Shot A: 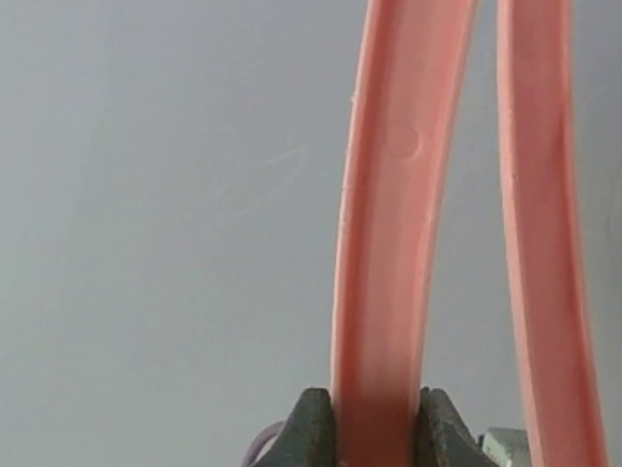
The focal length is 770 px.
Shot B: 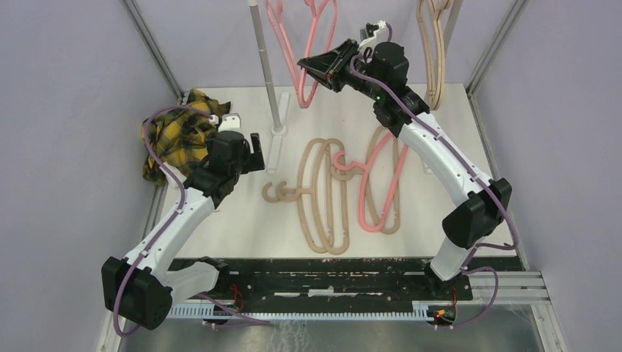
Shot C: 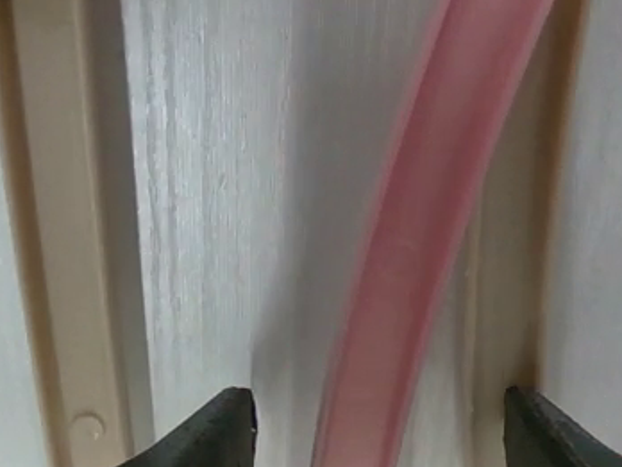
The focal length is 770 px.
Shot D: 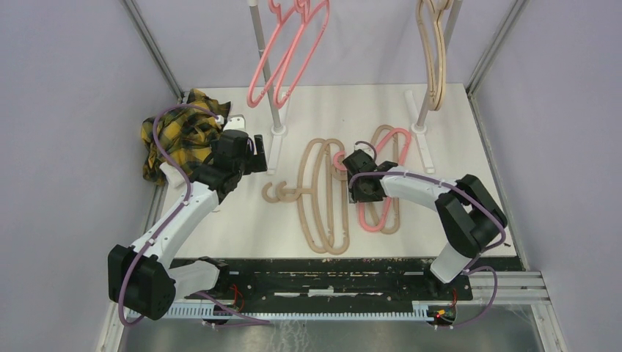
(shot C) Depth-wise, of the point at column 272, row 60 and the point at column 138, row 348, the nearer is the point at column 272, row 60.
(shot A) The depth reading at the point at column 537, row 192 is 0.139 metres.
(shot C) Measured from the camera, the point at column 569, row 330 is 0.145 metres away.
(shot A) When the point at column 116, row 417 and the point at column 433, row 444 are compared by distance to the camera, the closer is the point at column 433, row 444.
